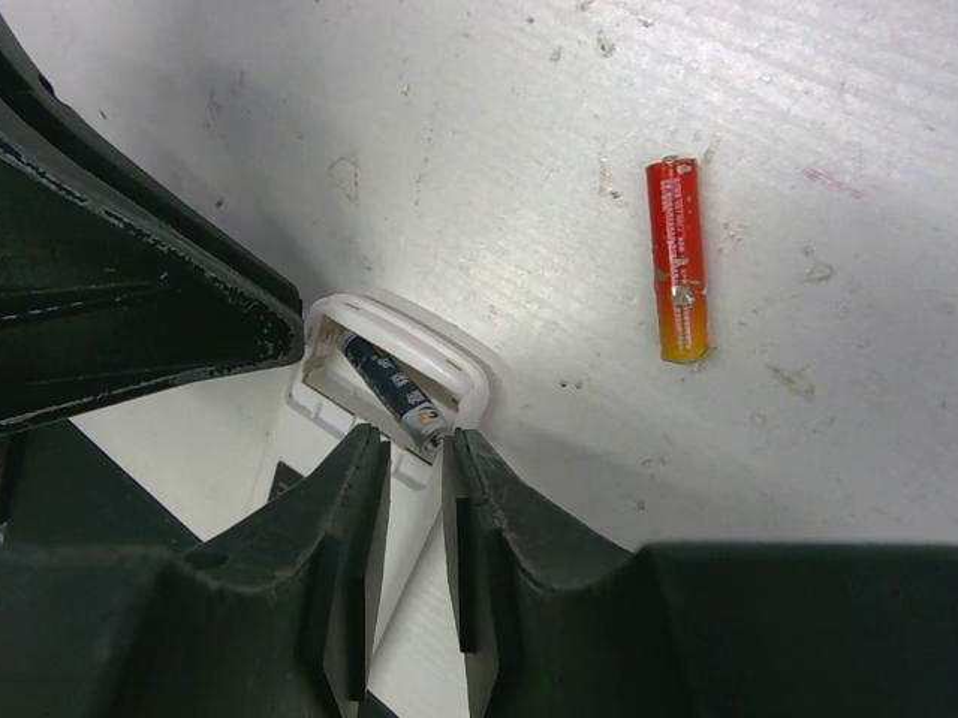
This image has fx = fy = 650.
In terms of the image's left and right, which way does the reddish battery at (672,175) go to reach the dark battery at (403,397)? Left
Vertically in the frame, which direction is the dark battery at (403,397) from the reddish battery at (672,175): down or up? Down
